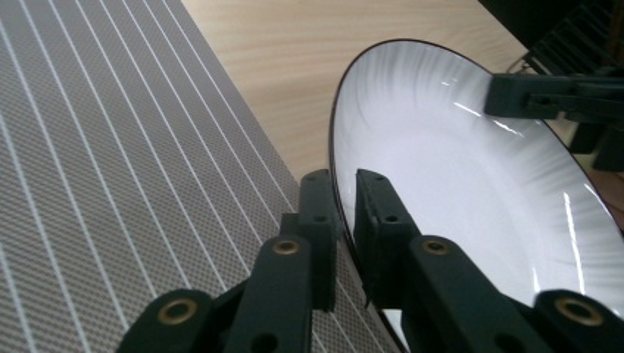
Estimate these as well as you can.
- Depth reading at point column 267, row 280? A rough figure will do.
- 0.06 m
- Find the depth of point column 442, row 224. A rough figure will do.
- 0.18 m
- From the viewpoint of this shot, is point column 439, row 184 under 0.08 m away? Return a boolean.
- false
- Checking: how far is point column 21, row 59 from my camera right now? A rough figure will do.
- 0.16 m
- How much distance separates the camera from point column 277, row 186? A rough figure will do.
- 0.18 m
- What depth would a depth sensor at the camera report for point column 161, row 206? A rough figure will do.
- 0.15 m
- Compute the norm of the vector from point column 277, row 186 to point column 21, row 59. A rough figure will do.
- 0.14 m
